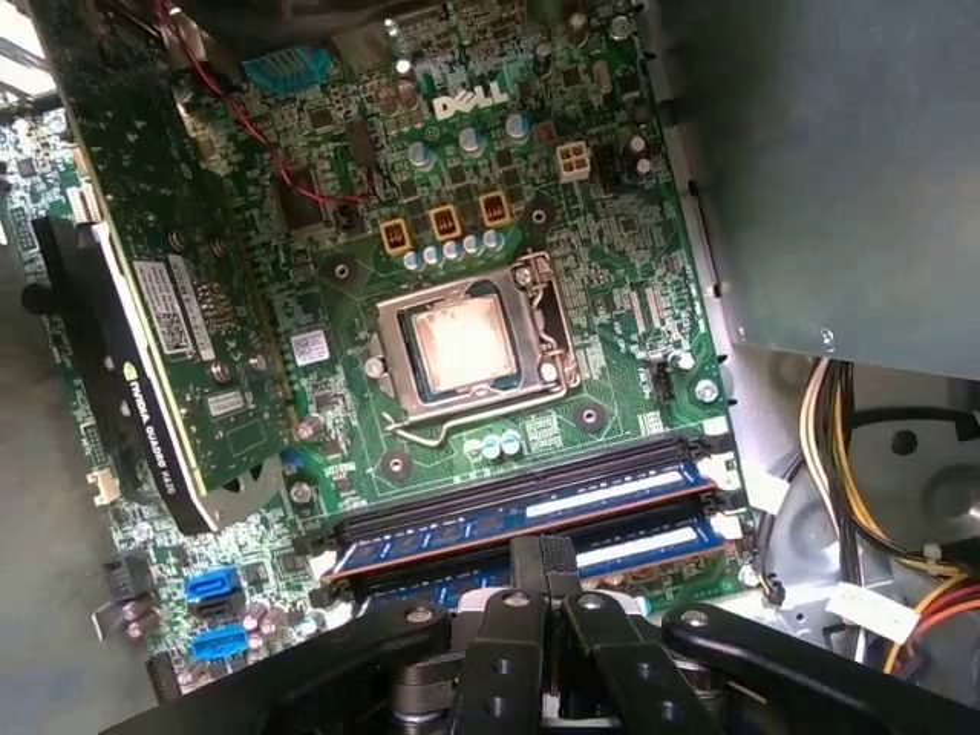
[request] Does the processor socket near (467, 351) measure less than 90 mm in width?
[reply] Yes
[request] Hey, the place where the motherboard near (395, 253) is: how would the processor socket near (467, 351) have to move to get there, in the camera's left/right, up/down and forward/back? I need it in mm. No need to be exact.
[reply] 26 mm left; 35 mm up; 2 mm back
